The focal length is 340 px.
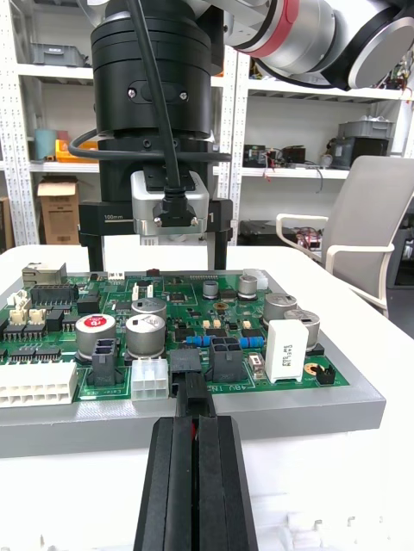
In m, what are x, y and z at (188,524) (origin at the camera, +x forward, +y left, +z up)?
(0.073, 0.003, -0.055)

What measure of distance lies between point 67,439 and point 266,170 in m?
2.348

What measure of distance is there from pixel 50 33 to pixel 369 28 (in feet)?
8.741

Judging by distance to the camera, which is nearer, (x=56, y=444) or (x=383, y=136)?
(x=56, y=444)

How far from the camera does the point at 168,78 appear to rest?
222 mm

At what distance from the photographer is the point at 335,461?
0.462 feet

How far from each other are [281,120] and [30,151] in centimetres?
185.3

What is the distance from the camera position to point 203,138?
254mm

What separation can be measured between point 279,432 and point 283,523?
4.9cm

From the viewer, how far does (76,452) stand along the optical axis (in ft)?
0.398

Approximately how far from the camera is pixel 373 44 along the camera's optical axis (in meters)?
0.341

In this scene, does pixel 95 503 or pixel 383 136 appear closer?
pixel 95 503

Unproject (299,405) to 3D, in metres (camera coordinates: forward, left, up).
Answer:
(0.128, -0.036, -0.050)

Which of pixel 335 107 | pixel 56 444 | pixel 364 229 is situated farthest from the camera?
pixel 335 107

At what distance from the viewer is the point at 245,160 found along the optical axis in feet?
7.596

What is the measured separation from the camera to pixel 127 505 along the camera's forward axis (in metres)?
0.134

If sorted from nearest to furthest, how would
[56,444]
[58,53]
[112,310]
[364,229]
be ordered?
[56,444], [112,310], [364,229], [58,53]

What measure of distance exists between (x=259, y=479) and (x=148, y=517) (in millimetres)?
79

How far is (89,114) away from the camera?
2414 mm

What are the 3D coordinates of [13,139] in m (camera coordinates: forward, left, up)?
(2.037, 1.160, 0.820)

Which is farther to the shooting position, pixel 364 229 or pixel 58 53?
pixel 58 53

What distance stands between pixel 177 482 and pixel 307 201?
286.9 cm

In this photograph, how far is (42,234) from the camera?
235.3 centimetres
